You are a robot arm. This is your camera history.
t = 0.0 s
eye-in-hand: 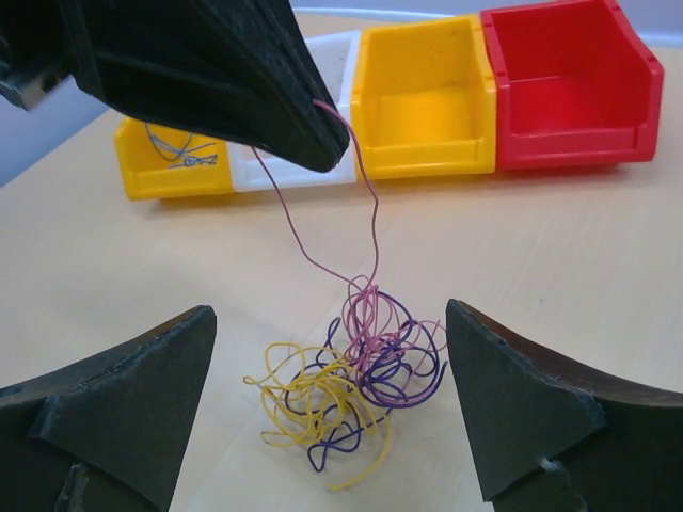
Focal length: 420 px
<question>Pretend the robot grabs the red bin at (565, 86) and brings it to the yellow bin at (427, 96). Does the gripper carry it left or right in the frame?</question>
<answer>Left.</answer>
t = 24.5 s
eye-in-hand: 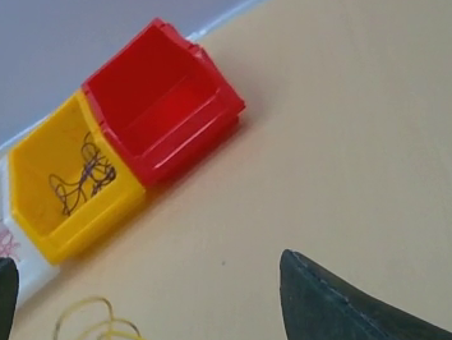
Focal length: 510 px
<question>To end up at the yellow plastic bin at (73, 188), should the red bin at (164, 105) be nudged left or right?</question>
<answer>Left.</answer>
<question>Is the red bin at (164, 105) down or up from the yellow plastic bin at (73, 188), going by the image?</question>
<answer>Up.</answer>
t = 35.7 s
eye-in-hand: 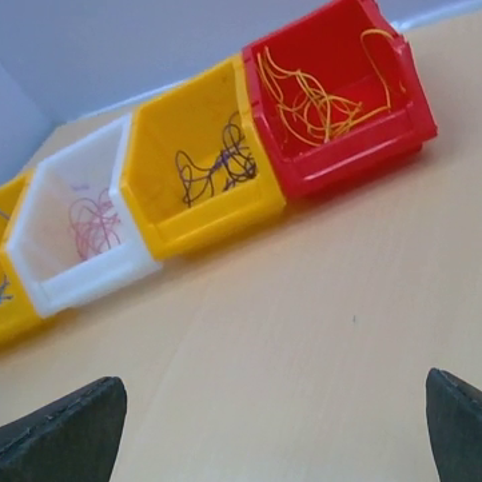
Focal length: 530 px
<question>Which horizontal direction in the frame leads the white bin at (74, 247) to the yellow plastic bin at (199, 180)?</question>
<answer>Right.</answer>
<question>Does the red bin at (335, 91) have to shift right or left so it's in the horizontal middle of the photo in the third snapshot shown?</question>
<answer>Left.</answer>
